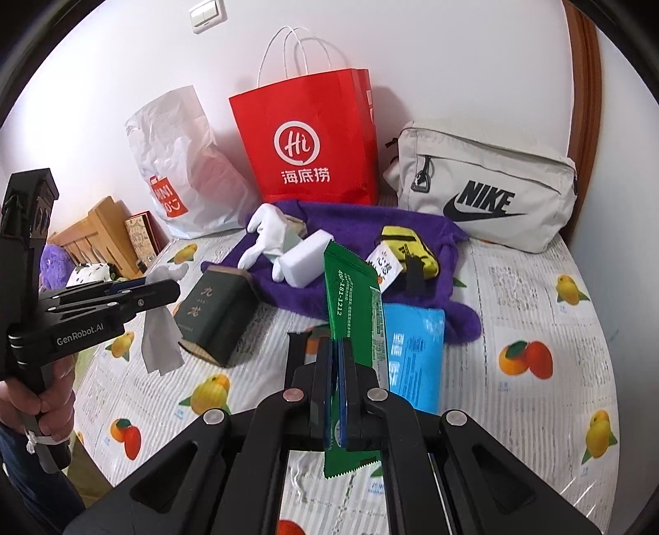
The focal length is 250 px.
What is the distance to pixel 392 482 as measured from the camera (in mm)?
45

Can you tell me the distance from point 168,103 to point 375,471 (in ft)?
1.952

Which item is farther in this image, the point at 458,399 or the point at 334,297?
the point at 458,399

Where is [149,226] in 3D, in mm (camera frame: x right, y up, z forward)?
(-676, 193, 729)

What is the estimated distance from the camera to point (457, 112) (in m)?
0.382

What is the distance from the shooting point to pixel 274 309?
0.347 metres

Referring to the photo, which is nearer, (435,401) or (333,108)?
(435,401)

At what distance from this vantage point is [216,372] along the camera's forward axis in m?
0.288

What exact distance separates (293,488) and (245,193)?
511 mm

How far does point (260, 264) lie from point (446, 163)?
340 millimetres

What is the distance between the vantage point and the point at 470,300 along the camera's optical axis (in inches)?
11.98

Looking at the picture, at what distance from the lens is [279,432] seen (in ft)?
0.200

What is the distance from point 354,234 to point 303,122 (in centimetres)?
21.1

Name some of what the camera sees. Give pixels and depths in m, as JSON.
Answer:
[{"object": "yellow-black pouch", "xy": [408, 251], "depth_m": 0.359}, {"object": "flat green packet", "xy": [354, 305], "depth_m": 0.144}]

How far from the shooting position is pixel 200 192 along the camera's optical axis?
40.9cm

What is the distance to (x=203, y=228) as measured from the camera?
0.474 m

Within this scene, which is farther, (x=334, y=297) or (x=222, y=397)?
(x=222, y=397)

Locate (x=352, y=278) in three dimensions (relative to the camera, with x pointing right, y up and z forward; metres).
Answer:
(0.010, 0.001, 0.153)
